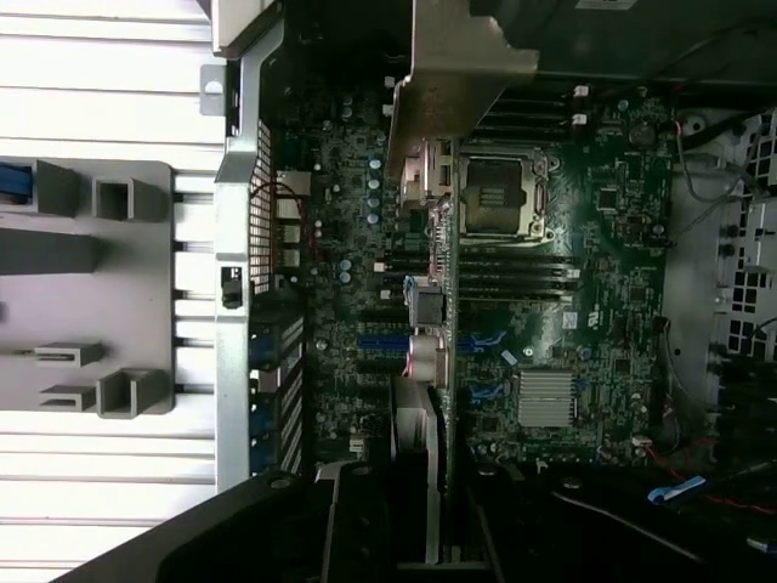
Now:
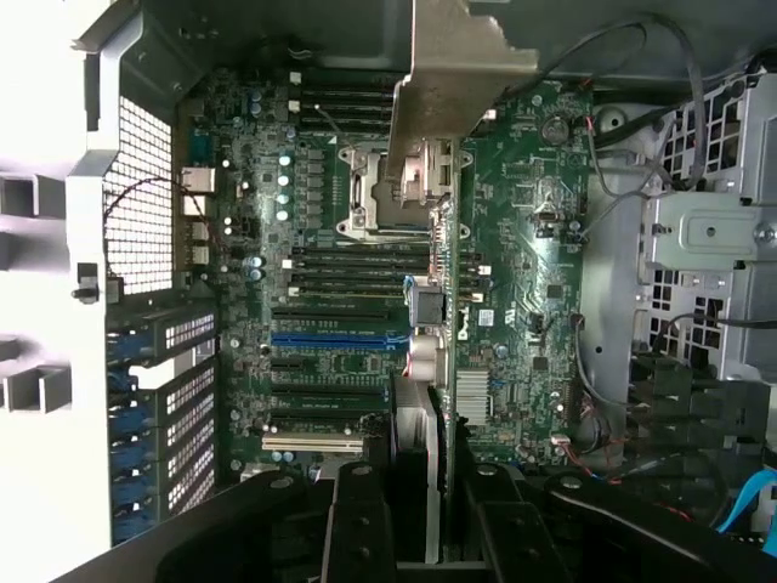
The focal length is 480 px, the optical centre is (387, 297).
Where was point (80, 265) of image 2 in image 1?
[224, 269]
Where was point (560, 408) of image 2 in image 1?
[643, 410]
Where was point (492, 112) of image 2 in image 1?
[582, 117]
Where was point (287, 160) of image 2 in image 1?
[378, 164]
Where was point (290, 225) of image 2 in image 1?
[378, 228]
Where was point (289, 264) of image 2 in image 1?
[381, 267]
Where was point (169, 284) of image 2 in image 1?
[267, 287]
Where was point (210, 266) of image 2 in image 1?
[300, 269]
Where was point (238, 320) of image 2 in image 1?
[325, 322]
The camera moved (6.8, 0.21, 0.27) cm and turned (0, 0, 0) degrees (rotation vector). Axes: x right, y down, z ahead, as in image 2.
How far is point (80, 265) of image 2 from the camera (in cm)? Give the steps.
Match in image 1: (224, 269)
Lens distortion: small
With the camera's turn undone = (224, 269) rotated by (0, 0, 0) degrees = (224, 269)
Parallax in x = 224 - 80 = 144 px
Pixels from centre = 224 - 387 = -163 px
Depth = (focal length * move right - pixels from centre * move ahead) / parallax = (480 * 6.8 - (-163) * 0.27) / 144 = (3264 - (-44.01)) / 144 = 3308.01 / 144 = 23.0 cm
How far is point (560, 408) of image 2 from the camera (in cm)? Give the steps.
Match in image 1: (643, 410)
Lens distortion: small
With the camera's turn undone = (643, 410) rotated by (0, 0, 0) degrees = (643, 410)
Parallax in x = 643 - 560 = 83 px
Pixels from centre = 643 - 387 = 256 px
Depth = (focal length * move right - pixels from centre * move ahead) / parallax = (480 * 6.8 - 256 * 0.27) / 83 = (3264 - 69.12) / 83 = 3194.88 / 83 = 38.5 cm
